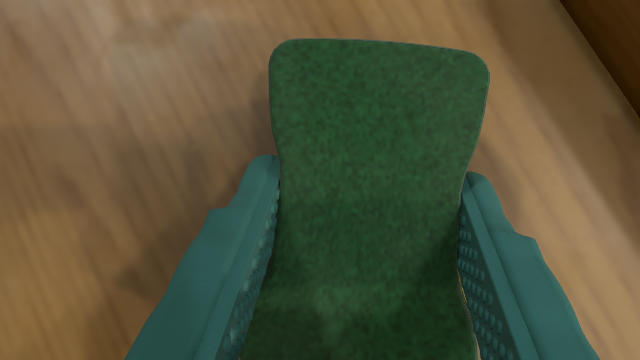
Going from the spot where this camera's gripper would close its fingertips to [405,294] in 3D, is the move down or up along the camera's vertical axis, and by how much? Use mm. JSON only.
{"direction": "down", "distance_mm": 28}

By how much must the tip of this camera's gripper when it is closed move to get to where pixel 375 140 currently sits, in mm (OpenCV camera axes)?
(1, -13, -18)

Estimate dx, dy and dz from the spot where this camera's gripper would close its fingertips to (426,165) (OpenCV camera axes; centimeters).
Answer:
(1.5, -0.6, -2.1)

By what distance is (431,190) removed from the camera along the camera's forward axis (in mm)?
145

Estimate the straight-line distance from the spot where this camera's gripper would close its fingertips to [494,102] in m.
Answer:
0.063

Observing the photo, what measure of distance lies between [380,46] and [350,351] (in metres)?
0.085

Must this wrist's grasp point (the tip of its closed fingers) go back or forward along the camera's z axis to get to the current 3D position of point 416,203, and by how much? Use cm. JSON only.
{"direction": "back", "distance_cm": 2.2}

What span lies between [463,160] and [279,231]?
0.176 feet

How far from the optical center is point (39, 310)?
0.184 metres

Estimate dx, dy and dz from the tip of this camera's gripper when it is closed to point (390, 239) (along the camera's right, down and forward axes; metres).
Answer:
(0.004, 0.014, -0.023)

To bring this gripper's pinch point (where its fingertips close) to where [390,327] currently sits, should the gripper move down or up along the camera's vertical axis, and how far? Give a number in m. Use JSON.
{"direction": "down", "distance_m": 0.036}

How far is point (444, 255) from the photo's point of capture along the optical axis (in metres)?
0.142

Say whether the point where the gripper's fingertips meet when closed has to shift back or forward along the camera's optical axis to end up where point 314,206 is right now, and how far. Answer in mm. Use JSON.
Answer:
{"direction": "back", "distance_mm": 22}

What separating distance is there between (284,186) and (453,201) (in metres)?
0.046

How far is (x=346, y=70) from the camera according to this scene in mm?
154

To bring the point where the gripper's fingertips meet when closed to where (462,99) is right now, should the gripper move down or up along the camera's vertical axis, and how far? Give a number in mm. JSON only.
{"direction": "up", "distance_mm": 25}

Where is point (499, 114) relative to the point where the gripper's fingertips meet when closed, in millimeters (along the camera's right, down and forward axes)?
(50, -26, 25)

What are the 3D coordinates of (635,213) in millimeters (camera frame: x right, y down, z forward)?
(109, 12, 185)

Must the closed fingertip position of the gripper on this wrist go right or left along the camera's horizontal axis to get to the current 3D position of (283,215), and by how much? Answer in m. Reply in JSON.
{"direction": "left", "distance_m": 0.024}

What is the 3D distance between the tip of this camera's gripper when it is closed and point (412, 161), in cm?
2.4
